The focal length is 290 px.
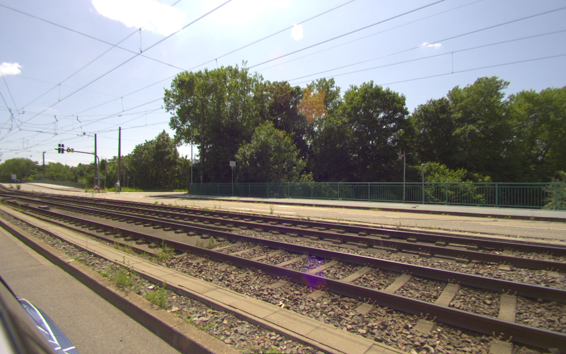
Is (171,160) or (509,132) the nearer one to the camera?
(509,132)

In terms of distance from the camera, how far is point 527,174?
1653 inches

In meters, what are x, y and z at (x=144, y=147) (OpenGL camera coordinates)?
(-28.25, 5.76, -62.06)

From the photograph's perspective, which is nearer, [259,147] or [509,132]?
[259,147]

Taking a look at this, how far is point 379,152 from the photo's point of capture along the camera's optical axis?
36.9 meters

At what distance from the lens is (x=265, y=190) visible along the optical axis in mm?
32243

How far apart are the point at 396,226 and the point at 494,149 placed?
42714 millimetres

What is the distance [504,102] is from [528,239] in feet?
169

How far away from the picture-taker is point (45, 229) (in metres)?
7.89

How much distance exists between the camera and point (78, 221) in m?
10.2

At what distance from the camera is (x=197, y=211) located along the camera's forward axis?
1365 centimetres

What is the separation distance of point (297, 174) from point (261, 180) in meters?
3.72

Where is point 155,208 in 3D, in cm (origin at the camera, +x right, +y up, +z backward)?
(-667, -172, -1593)

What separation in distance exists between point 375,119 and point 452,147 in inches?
619

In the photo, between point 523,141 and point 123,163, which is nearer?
point 523,141

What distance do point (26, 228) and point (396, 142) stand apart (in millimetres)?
36288

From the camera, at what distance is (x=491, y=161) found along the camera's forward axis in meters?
42.2

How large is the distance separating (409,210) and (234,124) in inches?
951

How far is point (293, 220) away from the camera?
402 inches

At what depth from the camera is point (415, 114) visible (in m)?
47.7

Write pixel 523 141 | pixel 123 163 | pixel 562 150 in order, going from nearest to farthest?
1. pixel 562 150
2. pixel 523 141
3. pixel 123 163

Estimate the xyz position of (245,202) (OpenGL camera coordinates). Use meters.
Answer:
(-2.39, -1.88, -21.24)

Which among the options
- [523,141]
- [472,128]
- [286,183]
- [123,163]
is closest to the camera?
[286,183]
